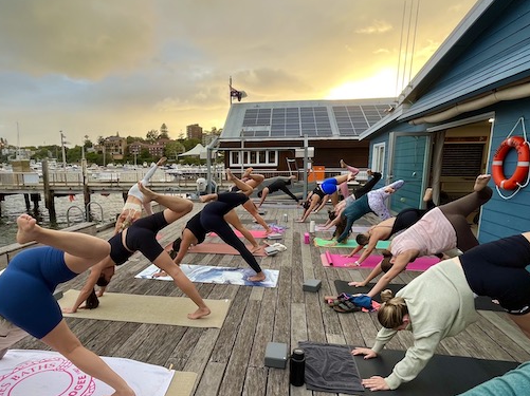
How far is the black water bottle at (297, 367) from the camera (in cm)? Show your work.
Endpoints: (297, 348), (297, 386)
True span ≈ 28.8 cm
Apparent span = 386 - 348 = 38 px
Focal length ≈ 300 px
Depth = focal length × true span / apparent span = 300 × 28.8 / 38 = 227.4 cm
